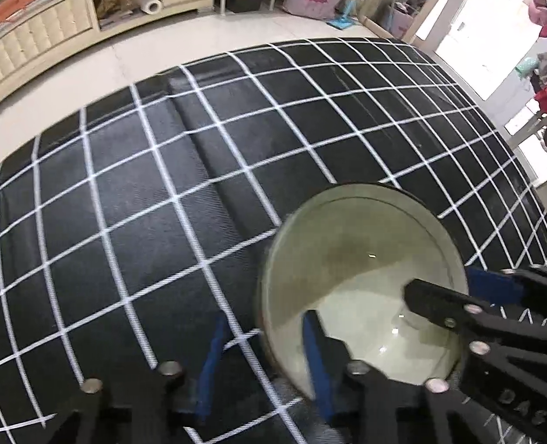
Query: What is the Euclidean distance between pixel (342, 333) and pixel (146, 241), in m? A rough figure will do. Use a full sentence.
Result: The 3D distance between pixel (342, 333) and pixel (146, 241) comes to 0.12 m.
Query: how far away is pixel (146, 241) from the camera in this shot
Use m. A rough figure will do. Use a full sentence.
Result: Relative to the camera, pixel (146, 241) sits at a depth of 0.15 m.
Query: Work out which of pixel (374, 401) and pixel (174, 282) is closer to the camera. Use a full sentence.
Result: For pixel (374, 401) versus pixel (174, 282), closer to the camera is pixel (374, 401).
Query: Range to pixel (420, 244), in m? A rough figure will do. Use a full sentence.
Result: Along the camera's viewing axis, pixel (420, 244) is 0.13 m out.
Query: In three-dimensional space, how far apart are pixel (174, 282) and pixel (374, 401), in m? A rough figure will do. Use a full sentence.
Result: Between pixel (174, 282) and pixel (374, 401), the distance is 0.12 m.
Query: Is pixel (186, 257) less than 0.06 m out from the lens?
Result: no
